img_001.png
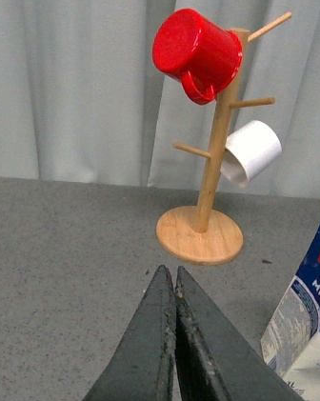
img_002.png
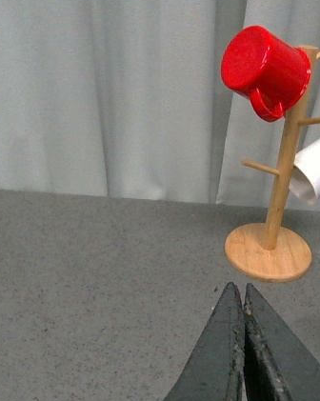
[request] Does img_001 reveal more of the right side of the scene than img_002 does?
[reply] Yes
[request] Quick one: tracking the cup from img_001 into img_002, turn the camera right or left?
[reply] Right
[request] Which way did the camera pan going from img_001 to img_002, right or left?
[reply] Left
